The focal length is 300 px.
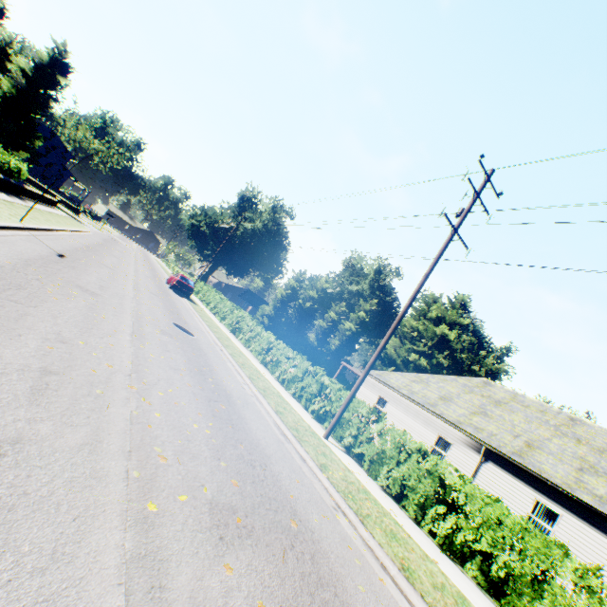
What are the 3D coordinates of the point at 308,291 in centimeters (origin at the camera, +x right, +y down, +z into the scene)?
(82, -186, 4769)

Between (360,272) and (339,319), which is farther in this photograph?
(360,272)

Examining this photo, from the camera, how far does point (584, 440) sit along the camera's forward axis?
15758 millimetres

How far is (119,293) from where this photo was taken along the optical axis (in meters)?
11.8

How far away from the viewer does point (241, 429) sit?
6688mm

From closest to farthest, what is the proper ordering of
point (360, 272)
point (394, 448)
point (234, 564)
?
point (234, 564) → point (394, 448) → point (360, 272)

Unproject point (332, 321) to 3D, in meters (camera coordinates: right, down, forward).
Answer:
(4.89, 3.13, 51.34)

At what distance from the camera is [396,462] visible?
30.3ft

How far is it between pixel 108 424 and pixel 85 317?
4197mm

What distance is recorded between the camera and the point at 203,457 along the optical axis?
183 inches

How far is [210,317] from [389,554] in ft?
69.8

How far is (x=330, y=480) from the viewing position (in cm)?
688

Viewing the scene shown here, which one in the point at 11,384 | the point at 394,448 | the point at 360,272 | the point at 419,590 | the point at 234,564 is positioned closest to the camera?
the point at 234,564

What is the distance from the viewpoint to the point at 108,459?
11.0 feet

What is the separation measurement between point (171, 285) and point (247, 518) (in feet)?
82.8

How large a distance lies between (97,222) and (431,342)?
209 feet

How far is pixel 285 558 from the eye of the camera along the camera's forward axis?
12.1ft

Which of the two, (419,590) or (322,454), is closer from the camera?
(419,590)

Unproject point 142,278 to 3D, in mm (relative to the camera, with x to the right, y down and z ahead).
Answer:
(-11148, -1743, 21047)

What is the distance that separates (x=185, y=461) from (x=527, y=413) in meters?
21.0

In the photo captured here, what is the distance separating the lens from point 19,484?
2496mm

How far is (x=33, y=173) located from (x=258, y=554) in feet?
238

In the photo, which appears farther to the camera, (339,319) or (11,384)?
(339,319)
